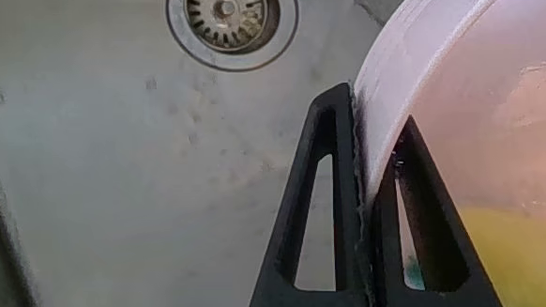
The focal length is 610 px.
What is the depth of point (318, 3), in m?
0.56
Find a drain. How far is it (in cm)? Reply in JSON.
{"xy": [232, 3], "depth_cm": 54.9}
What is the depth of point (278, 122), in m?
0.52
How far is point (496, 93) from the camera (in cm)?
16.5
